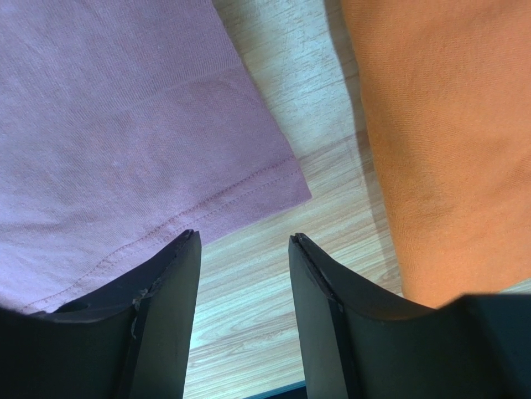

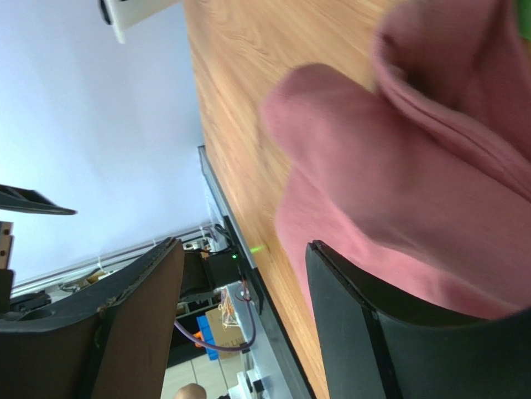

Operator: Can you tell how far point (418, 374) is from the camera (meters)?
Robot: 0.058
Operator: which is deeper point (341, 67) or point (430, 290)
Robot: point (341, 67)
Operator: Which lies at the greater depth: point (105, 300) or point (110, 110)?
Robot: point (110, 110)
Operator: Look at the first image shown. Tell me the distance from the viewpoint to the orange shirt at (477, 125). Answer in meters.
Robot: 0.126
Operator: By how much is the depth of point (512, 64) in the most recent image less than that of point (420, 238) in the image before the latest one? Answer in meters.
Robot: 0.047
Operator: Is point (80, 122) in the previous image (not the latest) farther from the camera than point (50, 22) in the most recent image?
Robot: nope
